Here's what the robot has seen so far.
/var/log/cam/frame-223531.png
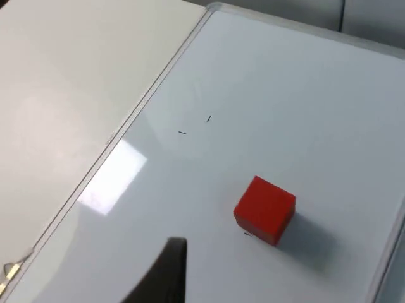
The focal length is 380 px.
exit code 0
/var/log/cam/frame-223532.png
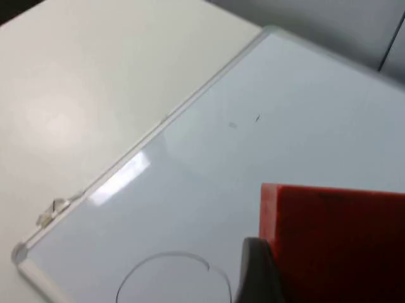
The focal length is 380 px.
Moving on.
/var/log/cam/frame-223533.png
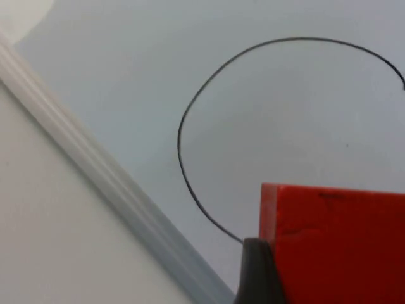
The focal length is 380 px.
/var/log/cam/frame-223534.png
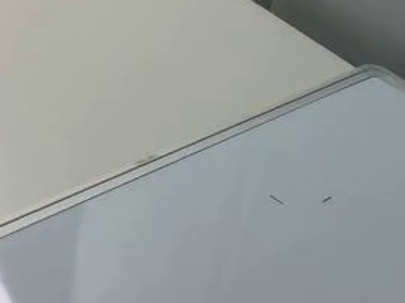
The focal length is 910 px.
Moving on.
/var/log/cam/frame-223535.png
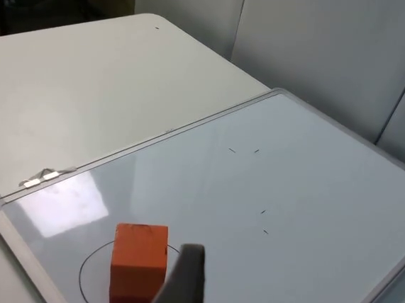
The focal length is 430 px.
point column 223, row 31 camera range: 101.2 cm
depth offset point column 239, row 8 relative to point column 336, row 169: 25.0 cm
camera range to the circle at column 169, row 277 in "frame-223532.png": 47.1 cm
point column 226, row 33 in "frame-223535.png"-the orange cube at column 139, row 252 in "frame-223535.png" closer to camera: The orange cube at column 139, row 252 in "frame-223535.png"
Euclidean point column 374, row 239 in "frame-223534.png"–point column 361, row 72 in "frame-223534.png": 24.5 cm
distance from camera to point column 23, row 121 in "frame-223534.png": 75.6 cm
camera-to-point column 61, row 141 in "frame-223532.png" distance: 60.1 cm
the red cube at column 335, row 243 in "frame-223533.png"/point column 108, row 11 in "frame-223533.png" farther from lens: Point column 108, row 11 in "frame-223533.png"
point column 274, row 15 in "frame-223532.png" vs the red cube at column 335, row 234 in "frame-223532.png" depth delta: 65.9 cm
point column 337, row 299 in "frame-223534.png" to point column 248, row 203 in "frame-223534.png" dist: 11.1 cm
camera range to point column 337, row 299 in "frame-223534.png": 63.2 cm
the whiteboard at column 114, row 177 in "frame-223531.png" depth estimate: 53.1 cm
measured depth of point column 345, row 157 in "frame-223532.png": 54.9 cm
